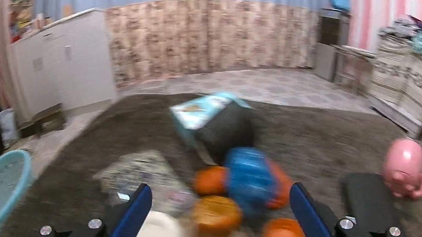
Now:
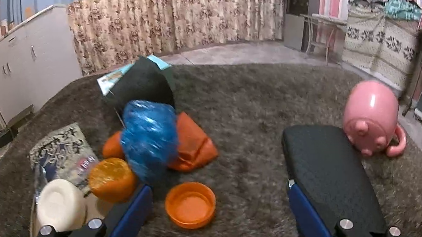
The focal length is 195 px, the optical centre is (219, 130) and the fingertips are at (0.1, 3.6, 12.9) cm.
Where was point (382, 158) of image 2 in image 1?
[408, 200]
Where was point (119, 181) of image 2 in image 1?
[231, 219]
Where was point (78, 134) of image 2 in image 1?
[164, 164]
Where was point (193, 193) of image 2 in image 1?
[284, 226]
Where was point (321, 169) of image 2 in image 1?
[370, 208]
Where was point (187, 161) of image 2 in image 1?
[277, 200]
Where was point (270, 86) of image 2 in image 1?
[327, 133]
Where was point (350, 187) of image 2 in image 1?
[386, 222]
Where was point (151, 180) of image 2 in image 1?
[254, 217]
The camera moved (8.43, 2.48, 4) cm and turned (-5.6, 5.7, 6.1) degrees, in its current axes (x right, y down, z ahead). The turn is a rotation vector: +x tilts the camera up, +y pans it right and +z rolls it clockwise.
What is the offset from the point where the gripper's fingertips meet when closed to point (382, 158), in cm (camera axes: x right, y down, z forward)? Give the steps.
In image 1: (408, 200)
Lens distortion: too large to triangulate
Estimated depth ~ 17.0 cm
Right of the camera ~ 19.6 cm
Down from the camera ~ 3.4 cm
From the fingertips = (right, down, depth) - fingertips = (19.6, 3.4, 17.0) - (0.1, 3.6, 12.9) = (19.5, -0.2, 4.1) cm
Between the fingers? no
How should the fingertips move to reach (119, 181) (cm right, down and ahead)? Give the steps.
In image 1: (231, 219)
Lens distortion: too large to triangulate
Estimated depth ~ 14.5 cm
Right of the camera ~ -8.5 cm
Down from the camera ~ 4.3 cm
From the fingertips = (right, down, depth) - fingertips = (-8.5, 4.3, 14.5) - (0.1, 3.6, 12.9) = (-8.6, 0.7, 1.6) cm
Between the fingers? no
